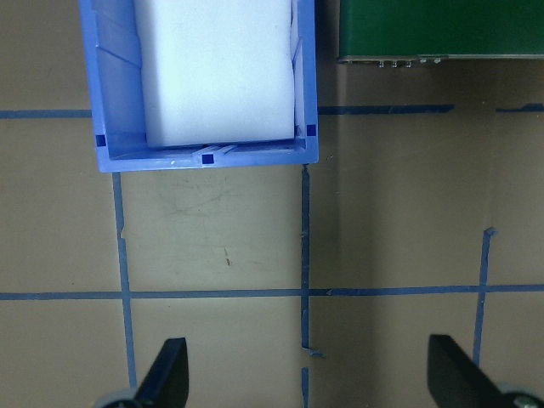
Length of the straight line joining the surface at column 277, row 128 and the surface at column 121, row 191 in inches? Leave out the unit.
8.5
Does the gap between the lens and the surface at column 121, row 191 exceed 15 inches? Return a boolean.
True
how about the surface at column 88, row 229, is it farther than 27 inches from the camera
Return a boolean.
False
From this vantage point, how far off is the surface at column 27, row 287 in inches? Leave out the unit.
20.7
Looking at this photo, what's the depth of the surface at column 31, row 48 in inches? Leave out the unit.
18.5
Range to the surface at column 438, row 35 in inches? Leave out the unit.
15.8
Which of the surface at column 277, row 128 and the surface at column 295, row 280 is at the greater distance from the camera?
surface at column 295, row 280
